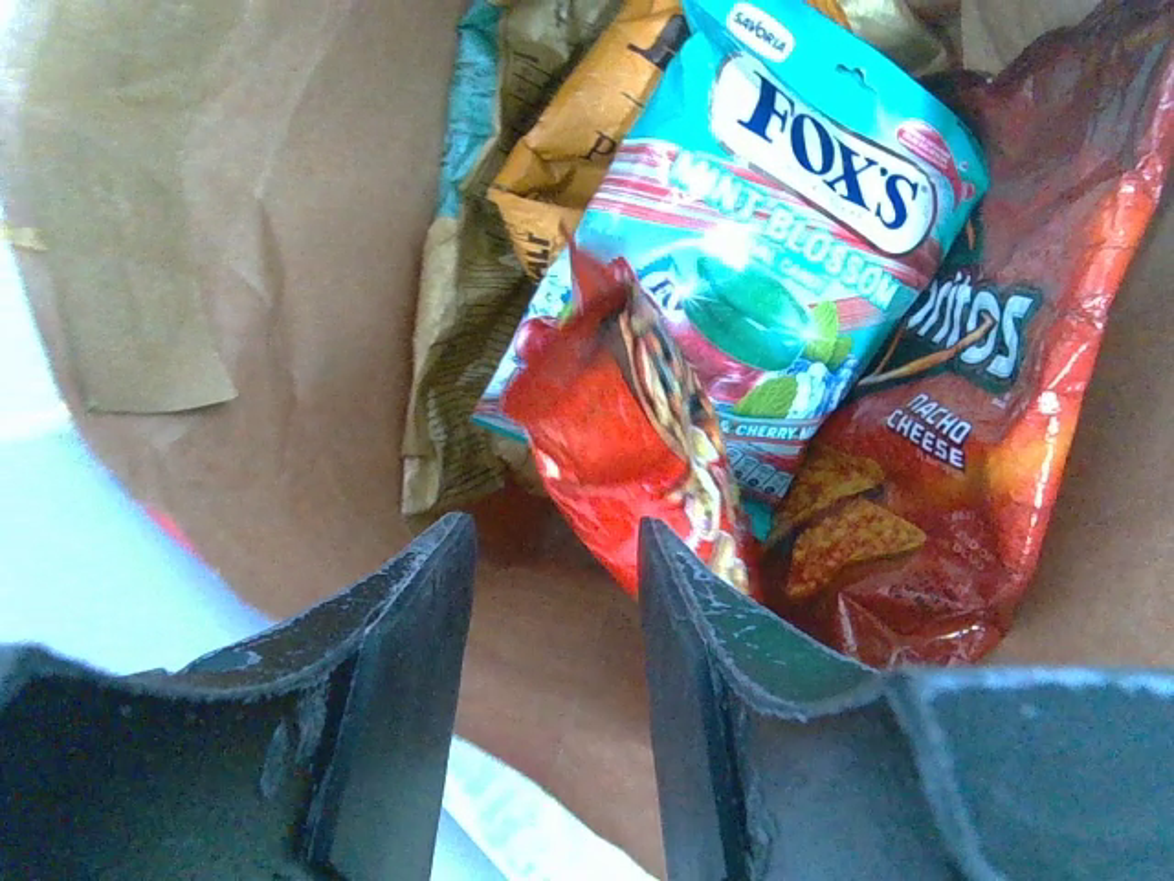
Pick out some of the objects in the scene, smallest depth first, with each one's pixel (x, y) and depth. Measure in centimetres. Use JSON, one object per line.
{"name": "brown cardboard box", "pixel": [310, 142], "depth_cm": 22.9}
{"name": "teal candy bag", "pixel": [784, 193], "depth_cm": 23.6}
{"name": "orange snack bag", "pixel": [543, 188], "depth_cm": 25.9}

